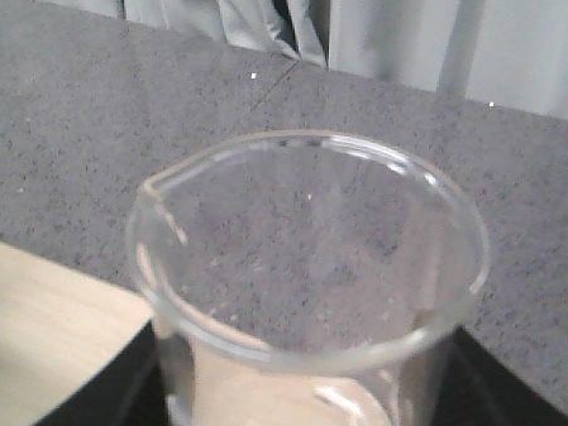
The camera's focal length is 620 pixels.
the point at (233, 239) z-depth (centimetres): 13
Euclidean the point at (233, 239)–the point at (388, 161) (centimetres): 4
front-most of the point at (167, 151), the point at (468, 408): point at (468, 408)
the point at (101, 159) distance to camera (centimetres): 46
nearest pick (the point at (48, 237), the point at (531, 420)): point at (531, 420)
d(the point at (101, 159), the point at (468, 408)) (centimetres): 42
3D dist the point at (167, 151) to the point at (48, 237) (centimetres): 11
